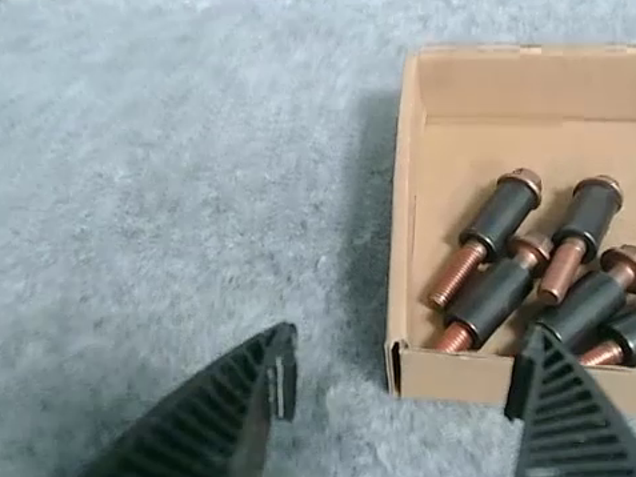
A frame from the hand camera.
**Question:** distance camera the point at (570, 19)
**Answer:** 34.9 cm

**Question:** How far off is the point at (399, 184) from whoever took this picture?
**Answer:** 22.4 cm

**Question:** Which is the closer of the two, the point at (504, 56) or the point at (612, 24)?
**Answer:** the point at (504, 56)

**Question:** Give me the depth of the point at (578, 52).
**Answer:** 26.6 cm

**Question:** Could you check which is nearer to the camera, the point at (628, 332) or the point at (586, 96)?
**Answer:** the point at (628, 332)

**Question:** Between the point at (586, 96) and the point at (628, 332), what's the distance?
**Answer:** 12.8 cm

